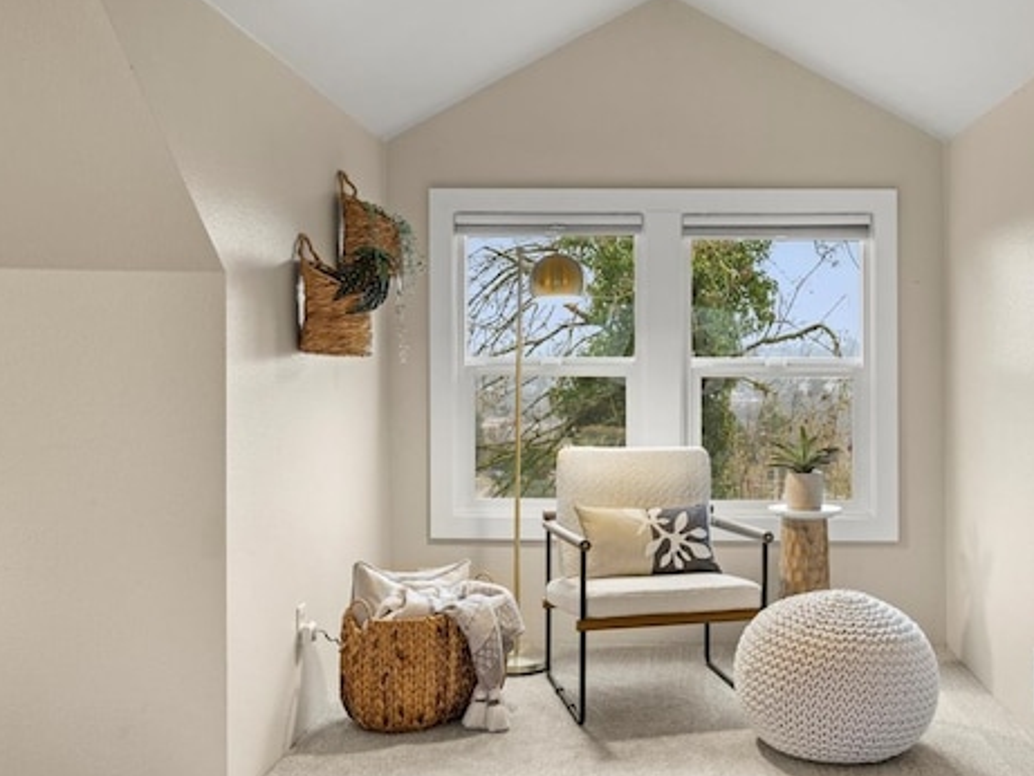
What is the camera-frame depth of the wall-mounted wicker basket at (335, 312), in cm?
330.1
